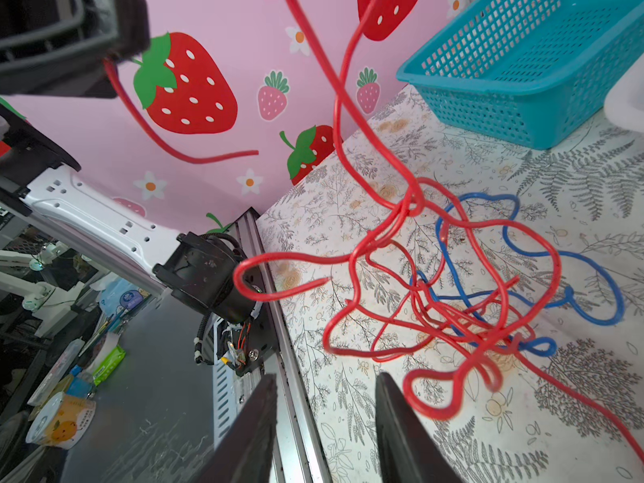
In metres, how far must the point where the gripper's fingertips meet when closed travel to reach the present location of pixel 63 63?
0.142

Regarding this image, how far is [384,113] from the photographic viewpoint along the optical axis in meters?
0.601

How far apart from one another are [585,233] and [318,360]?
0.972 feet

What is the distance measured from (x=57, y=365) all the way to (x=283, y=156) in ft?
2.176

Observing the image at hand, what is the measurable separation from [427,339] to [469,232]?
0.125 m

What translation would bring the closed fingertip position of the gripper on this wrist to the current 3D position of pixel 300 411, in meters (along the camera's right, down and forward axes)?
(-0.023, 0.127, 0.207)

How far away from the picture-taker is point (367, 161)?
52.5 centimetres

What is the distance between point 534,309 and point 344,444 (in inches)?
8.01

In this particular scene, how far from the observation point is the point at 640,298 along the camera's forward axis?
0.200 metres

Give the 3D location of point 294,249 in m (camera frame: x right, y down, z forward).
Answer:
(-0.049, 0.013, 0.490)

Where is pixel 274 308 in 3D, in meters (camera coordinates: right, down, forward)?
(-0.074, 0.097, 0.425)

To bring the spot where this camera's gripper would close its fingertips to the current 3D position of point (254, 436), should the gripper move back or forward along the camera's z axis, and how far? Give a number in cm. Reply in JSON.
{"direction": "back", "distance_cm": 2.7}

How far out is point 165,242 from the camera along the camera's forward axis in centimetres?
35.4

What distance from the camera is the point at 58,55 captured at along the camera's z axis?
92mm

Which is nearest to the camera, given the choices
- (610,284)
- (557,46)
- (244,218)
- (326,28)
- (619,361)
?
(619,361)

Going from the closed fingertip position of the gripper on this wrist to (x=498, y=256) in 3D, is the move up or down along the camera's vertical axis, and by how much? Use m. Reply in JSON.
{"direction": "up", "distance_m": 0.034}

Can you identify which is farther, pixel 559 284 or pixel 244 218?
pixel 244 218

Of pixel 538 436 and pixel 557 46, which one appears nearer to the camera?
pixel 538 436

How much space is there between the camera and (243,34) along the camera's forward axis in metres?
0.524

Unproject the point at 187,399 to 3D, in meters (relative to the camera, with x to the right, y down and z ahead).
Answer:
(-0.200, 0.221, 0.412)

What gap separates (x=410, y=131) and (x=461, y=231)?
257mm

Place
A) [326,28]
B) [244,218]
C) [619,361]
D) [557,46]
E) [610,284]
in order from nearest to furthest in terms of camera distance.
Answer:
[619,361]
[610,284]
[557,46]
[326,28]
[244,218]

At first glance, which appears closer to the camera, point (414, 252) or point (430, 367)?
point (430, 367)

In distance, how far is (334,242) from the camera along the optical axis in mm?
438

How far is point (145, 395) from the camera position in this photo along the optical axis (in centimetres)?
47.5

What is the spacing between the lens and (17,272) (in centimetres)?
99.2

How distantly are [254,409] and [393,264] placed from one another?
0.293 metres
